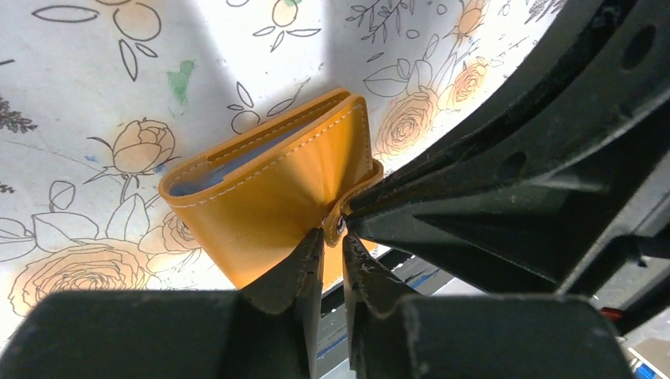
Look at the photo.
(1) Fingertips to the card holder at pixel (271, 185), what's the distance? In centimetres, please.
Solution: Around 4.6 cm, I'd say.
